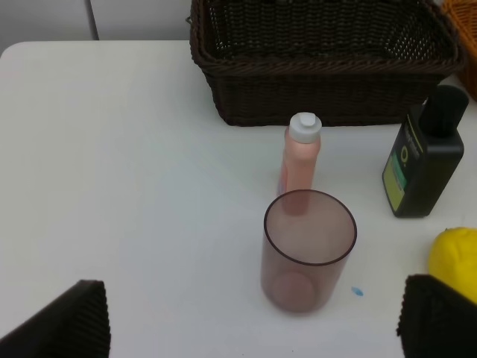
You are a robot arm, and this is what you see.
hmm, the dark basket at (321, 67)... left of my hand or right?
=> right
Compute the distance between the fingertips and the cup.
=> The gap is 10.1 inches.
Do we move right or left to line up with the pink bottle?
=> I'm going with right.
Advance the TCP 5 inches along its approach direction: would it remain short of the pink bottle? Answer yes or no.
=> Yes.
